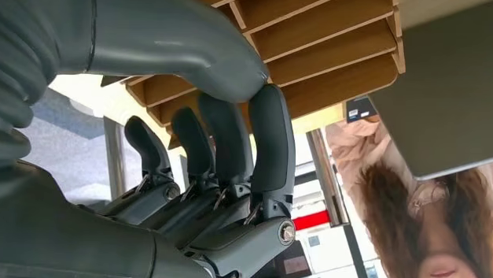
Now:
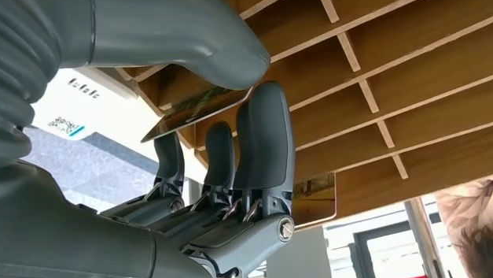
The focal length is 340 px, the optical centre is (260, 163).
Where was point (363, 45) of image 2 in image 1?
[247, 10]
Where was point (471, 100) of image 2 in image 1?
[319, 52]
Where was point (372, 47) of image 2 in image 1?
[253, 12]
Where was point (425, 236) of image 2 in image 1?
[326, 177]
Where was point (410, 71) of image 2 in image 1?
[281, 30]
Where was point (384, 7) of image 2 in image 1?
out of view
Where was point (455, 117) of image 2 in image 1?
[310, 63]
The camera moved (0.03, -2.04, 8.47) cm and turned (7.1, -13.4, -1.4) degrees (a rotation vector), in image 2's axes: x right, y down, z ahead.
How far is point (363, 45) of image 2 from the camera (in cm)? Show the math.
In image 1: (247, 10)
Lens distortion: small
With the camera's turn undone = (247, 10) rotated by (-7.1, 13.4, 1.4) degrees = (329, 57)
Shift in x = 329 - 363 = -34 px
Pixels from centre = 329 - 260 = 69 px
Depth = (focal length × move right - pixels from centre × move ahead) / shift = (340 × 0.03 - 69 × 8.47) / (-34) = (10.2 - 584.43) / (-34) = -574.23 / (-34) = 16.9 cm
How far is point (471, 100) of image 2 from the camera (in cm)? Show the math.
In image 1: (319, 52)
Lens distortion: small
With the camera's turn undone = (319, 52) rotated by (-7.1, 13.4, 1.4) degrees = (405, 94)
Shift in x = 405 - 471 = -66 px
Pixels from centre = 405 - 260 = 145 px
Depth = (focal length × move right - pixels from centre × move ahead) / shift = (340 × 0.03 - 145 × 8.47) / (-66) = (10.2 - 1228.15) / (-66) = -1217.95 / (-66) = 18.5 cm
